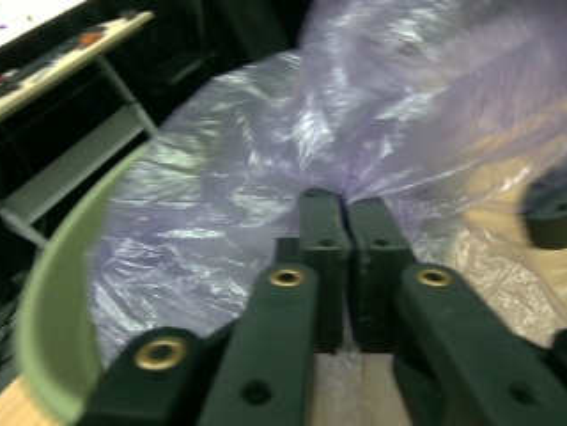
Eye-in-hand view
Input: Is the spot at pixel (x=100, y=114) set back farther from the camera than the spot at pixel (x=87, y=323)? Answer in JSON.
Output: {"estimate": true}
Input: need distance the spot at pixel (x=371, y=270) to the bag @ (x=427, y=116)
I need it in inches. Answer in JSON.
Output: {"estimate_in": 2.4}
Input: Distance to the spot at pixel (x=2, y=100) exceeds distance to the bag @ (x=427, y=116) by how much in inches? Answer in JSON.
Output: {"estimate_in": 48.5}
Input: Guess how far the spot at pixel (x=371, y=270) is from the lens. I need it in inches. Answer in JSON.
Output: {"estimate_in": 3.2}
Input: Let me know the depth of the spot at pixel (x=128, y=75). I need it in inches. Answer in JSON.
Output: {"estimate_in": 82.7}
Input: depth of the spot at pixel (x=349, y=148)
I need it in inches. Answer in JSON.
Output: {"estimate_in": 4.6}
Input: I'd like the distance from the camera to the spot at pixel (x=404, y=84). I need it in inches. Answer in JSON.
Output: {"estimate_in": 5.0}
